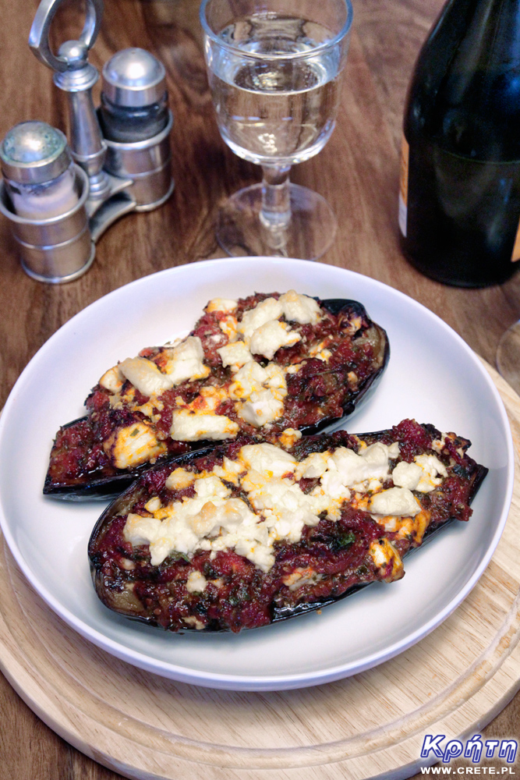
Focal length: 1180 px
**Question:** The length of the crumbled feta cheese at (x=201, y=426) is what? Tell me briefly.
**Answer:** It's 2.9cm long.

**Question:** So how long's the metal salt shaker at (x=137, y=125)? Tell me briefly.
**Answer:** It's 9.1cm long.

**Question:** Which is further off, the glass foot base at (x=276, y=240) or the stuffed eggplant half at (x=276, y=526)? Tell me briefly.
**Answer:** It's the glass foot base.

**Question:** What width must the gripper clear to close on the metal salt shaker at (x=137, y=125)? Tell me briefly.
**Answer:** Approximately 3.9cm.

